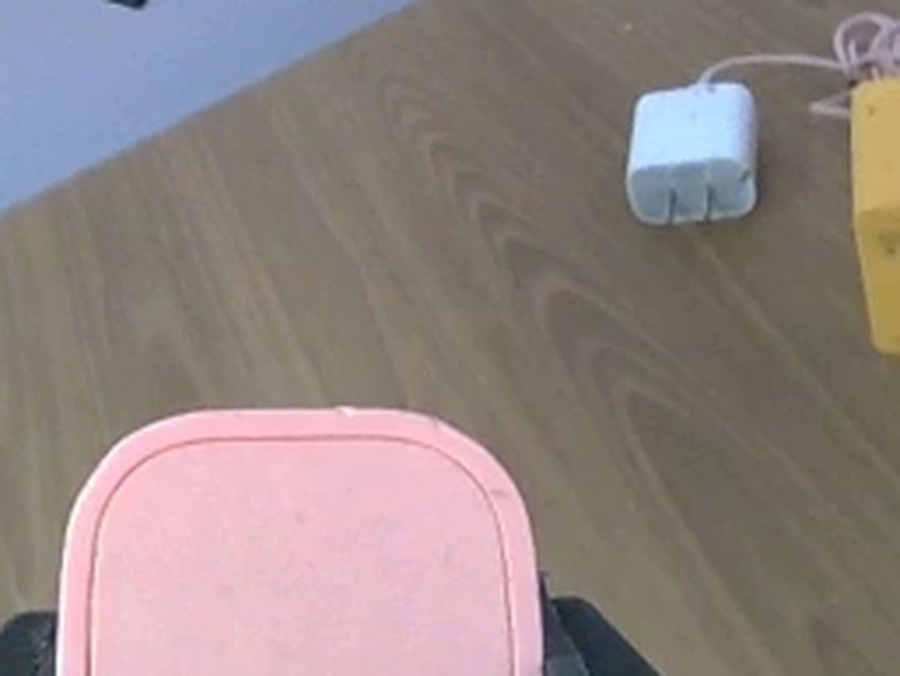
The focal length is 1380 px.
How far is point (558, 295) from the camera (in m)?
0.480
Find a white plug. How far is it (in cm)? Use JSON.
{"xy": [691, 169], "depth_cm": 46.7}
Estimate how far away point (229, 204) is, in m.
0.598
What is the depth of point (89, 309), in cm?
57.6
